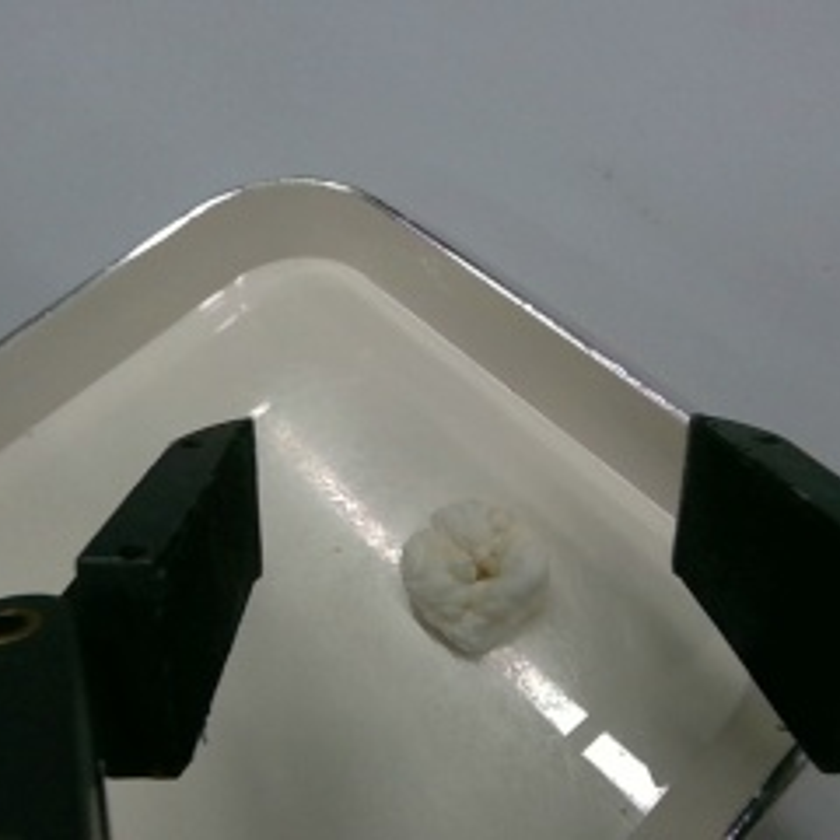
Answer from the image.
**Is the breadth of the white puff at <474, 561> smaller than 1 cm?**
no

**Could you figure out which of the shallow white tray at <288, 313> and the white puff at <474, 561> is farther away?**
the shallow white tray

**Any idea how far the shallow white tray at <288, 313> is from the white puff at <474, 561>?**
3.0 in

